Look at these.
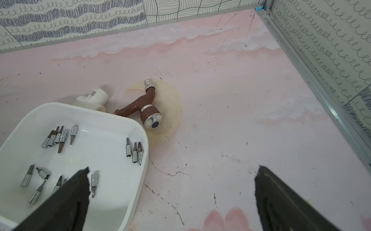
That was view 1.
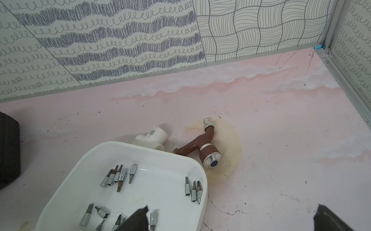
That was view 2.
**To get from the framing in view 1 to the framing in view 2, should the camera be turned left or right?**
left

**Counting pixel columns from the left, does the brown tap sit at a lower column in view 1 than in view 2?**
yes

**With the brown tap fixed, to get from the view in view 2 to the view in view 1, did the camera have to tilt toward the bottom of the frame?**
yes

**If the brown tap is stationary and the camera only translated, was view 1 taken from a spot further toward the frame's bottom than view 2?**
yes

